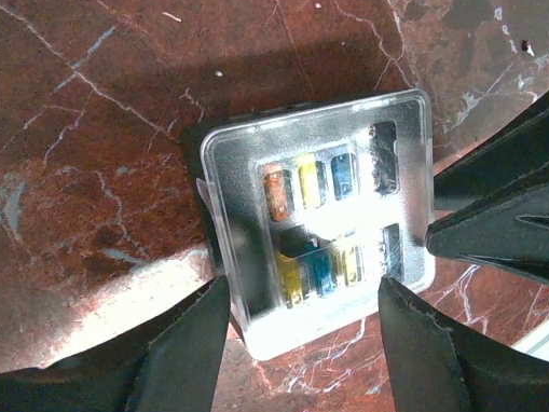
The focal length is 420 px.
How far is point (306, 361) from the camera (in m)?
0.21
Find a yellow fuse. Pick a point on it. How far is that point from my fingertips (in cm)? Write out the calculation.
Where the fingertips would meet: pixel (287, 281), depth ≈ 15.0 cm
Yellow fuse: pixel (305, 162), depth ≈ 13.9 cm
Forward = object depth - fingertip depth = 13.9 - 15.0 = -1.1 cm
Right of the fingertips ≈ 0.6 cm
Down from the fingertips ≈ -4.1 cm
Straight-line distance = sqrt(forward^2 + right^2 + down^2) = sqrt((-1.1)^2 + 0.6^2 + (-4.1)^2) = 4.3 cm
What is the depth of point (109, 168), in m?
0.15
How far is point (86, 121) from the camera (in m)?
0.14
